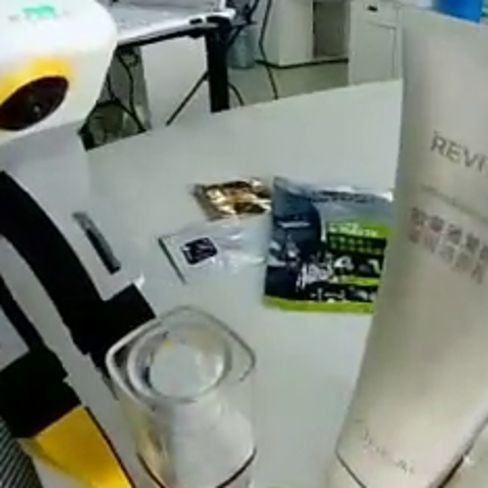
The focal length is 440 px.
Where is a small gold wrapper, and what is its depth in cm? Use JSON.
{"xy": [238, 197], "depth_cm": 37.2}
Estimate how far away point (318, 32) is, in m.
3.041
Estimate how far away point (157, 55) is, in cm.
176.9
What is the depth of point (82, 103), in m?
0.118
